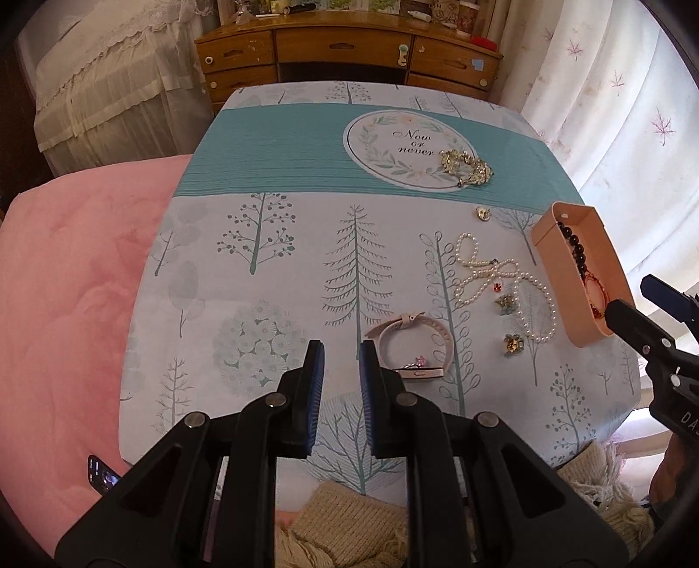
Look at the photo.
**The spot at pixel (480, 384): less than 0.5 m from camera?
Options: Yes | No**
Yes

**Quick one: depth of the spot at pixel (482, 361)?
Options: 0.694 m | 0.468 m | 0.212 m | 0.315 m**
0.212 m

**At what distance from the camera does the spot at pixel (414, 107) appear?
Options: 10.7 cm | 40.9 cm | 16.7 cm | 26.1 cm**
40.9 cm

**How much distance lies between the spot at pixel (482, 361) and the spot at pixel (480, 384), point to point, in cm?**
2.1 cm

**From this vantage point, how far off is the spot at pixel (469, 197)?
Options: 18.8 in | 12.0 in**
12.0 in

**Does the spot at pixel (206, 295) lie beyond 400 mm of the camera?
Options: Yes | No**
No

